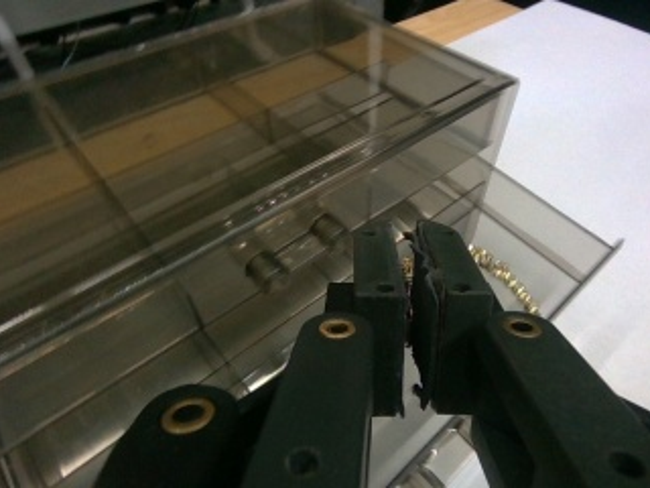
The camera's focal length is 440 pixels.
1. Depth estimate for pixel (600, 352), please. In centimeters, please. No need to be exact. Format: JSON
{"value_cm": 21}
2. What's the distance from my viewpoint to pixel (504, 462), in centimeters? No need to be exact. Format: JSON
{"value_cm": 7}
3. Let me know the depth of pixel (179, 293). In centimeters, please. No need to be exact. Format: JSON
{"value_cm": 13}
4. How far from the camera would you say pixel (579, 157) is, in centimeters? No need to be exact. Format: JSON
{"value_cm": 30}
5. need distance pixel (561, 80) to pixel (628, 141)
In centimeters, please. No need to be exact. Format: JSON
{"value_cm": 9}
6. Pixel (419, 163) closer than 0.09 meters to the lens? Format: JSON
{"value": false}
